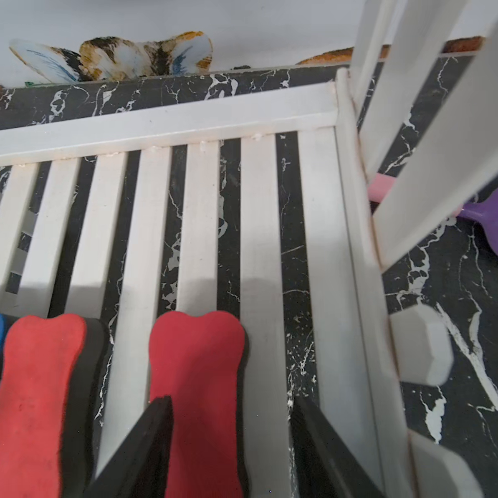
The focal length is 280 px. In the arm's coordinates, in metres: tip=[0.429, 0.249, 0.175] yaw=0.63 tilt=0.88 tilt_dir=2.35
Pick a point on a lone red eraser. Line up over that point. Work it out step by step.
Lone red eraser: at (197, 366)
Where the gripper would land: (237, 408)
Gap right in the picture ≈ -0.016 m
Gap up in the picture ≈ 0.013 m
Picture right, in the arm's axes = (cos(yaw), sin(yaw)) = (cos(0.63), sin(0.63)) = (0.808, 0.589)
Picture up, in the arm's axes = (-sin(yaw), cos(yaw)) = (-0.589, 0.808)
Move = gap right × picture right + gap up × picture up = -0.016 × (0.808, 0.589) + 0.013 × (-0.589, 0.808) = (-0.021, 0.001) m
Goal = tip + move = (0.429, 0.249) + (-0.021, 0.001) = (0.408, 0.250) m
Length of the move = √((-0.021)² + 0.001²) = 0.021 m
Lined up before moving (within 0.02 m)? 0.021 ≥ 0.02, so no
